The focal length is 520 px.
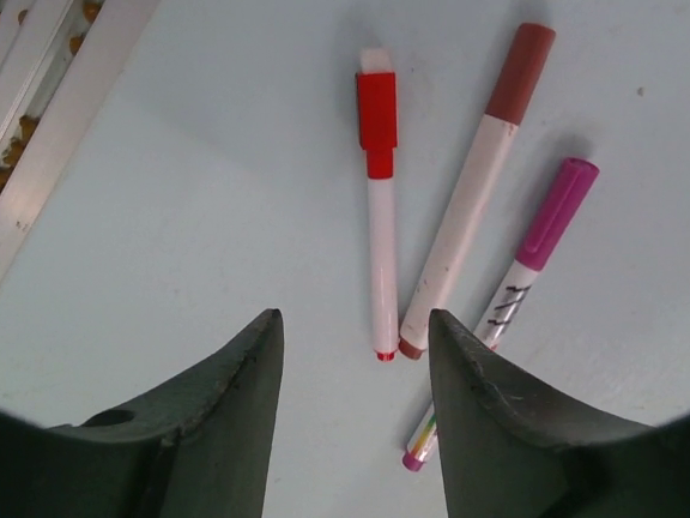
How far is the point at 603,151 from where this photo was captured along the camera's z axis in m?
0.179

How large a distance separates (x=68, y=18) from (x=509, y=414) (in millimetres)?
189

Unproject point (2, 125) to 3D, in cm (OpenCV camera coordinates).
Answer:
(-12.5, -4.9, 19.2)

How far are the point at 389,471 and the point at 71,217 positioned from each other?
0.165m

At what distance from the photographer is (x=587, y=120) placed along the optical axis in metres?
0.175

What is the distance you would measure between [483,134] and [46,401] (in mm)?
195

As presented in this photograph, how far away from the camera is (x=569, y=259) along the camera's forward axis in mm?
194

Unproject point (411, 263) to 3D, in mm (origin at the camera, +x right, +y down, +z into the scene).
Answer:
(25, 2, 191)

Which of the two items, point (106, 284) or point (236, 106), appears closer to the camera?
point (236, 106)

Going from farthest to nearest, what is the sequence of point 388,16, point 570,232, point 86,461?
point 570,232
point 388,16
point 86,461

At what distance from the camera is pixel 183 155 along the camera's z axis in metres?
0.175

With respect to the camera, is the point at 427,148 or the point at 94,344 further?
the point at 94,344

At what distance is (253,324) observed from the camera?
0.415 feet

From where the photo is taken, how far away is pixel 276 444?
21.9cm

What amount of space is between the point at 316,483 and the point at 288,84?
16.8 centimetres

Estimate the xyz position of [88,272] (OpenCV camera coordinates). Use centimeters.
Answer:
(-9.3, 0.5, 18.9)

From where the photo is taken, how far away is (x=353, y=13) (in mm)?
161

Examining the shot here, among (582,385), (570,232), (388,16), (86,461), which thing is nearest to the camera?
(86,461)

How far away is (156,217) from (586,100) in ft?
0.507

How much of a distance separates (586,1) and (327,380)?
164 millimetres

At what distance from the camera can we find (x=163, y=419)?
7.5cm

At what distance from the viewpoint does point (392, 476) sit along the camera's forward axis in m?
0.229

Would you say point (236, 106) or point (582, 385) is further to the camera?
point (582, 385)
